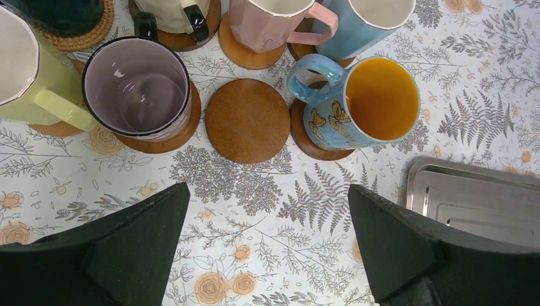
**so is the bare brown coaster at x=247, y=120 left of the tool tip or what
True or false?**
true

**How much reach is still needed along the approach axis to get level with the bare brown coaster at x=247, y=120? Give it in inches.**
6.9

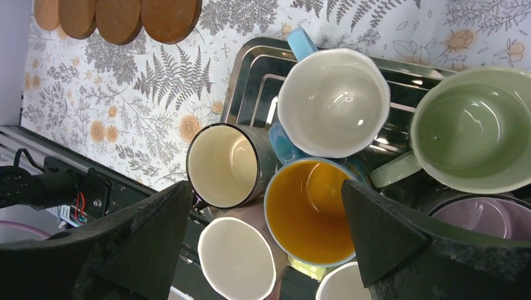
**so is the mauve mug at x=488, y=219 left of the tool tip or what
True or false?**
false

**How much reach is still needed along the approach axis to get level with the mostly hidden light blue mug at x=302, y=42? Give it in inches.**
5.0

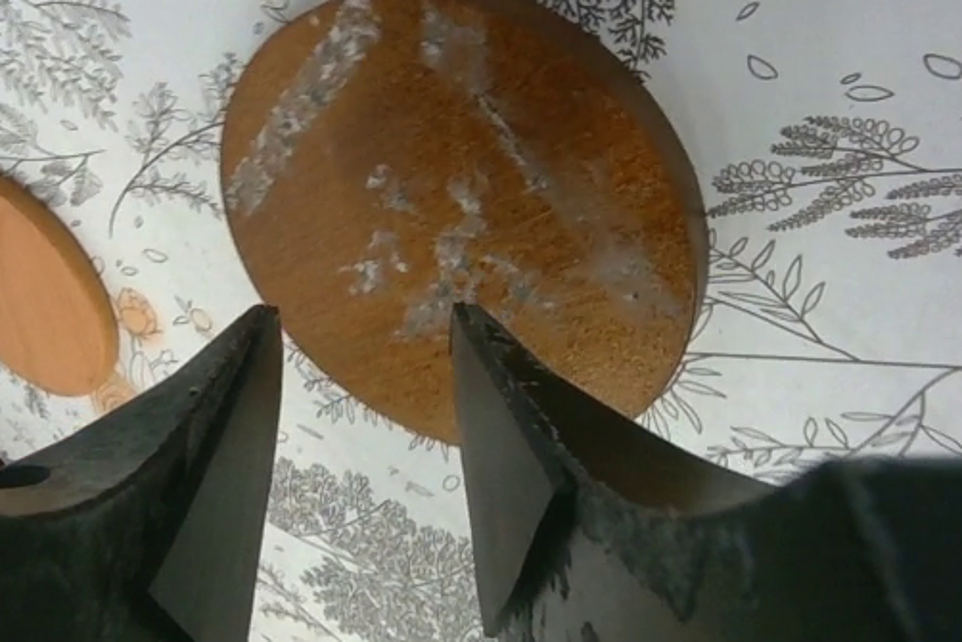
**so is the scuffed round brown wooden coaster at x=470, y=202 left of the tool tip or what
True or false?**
false

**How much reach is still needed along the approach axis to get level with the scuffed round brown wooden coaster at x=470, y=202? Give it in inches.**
1.0

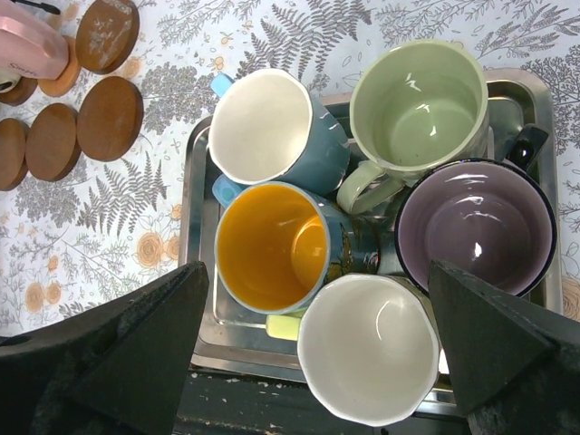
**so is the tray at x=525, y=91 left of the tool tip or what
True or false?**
false

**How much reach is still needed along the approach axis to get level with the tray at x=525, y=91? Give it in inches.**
7.3

